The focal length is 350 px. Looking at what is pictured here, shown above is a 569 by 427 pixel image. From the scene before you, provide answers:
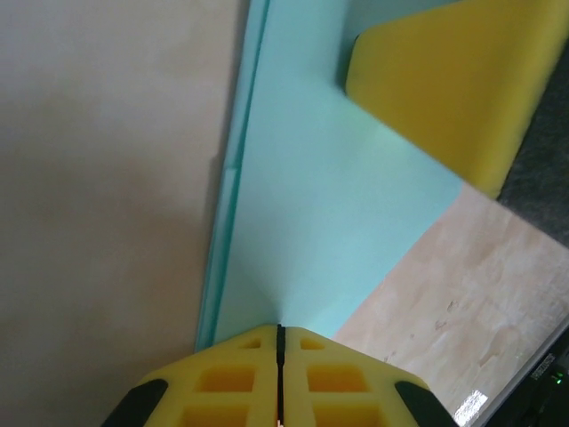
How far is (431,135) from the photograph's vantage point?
0.065 meters

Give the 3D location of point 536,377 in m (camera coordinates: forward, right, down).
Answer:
(0.325, 0.242, 0.151)

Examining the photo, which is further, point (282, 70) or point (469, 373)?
point (469, 373)

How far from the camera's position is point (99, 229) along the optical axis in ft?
0.201

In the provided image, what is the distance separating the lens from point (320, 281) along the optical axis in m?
0.101

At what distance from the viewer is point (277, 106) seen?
0.074m

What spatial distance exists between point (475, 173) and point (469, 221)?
3.92 inches

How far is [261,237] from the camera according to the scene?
83mm

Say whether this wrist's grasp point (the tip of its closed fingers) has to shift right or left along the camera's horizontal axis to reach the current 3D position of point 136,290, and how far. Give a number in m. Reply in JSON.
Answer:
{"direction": "left", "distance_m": 0.029}

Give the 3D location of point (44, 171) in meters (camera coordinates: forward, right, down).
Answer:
(0.054, -0.036, -0.007)

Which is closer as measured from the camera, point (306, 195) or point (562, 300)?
point (306, 195)

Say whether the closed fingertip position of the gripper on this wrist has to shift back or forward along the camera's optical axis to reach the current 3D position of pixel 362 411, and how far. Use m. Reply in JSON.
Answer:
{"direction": "back", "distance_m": 0.035}

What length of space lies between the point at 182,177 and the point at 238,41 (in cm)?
2.8

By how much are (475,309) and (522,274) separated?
57mm

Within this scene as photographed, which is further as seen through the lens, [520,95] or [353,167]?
[353,167]

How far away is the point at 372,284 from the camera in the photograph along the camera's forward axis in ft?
0.387

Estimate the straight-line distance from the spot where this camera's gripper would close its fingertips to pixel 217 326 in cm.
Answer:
2.0

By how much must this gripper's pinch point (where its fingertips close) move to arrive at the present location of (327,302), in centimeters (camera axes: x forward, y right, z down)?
(1.2, 1.4, -0.8)

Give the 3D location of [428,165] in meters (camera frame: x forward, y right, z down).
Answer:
(0.115, 0.049, -0.017)

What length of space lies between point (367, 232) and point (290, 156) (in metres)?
0.041

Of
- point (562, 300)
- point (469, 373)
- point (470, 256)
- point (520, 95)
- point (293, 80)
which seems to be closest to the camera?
point (520, 95)

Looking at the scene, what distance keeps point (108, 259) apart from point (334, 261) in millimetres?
61

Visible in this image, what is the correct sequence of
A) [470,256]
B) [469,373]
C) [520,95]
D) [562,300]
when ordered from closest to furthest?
[520,95] < [470,256] < [469,373] < [562,300]

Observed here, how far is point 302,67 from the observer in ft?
0.245

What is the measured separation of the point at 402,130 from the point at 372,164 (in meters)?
0.028

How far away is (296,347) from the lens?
7.7 cm

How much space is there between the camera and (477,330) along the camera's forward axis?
19.9 centimetres
